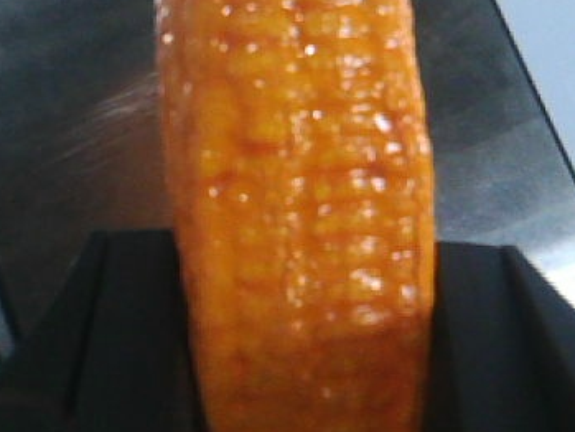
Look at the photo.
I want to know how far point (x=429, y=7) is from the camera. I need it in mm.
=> ~201 mm
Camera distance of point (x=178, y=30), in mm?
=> ~96 mm
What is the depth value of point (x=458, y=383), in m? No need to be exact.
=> ~0.09 m
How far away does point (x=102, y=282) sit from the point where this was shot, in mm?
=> ~101 mm
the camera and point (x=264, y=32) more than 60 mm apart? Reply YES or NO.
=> YES
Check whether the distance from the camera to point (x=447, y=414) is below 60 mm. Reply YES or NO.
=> NO
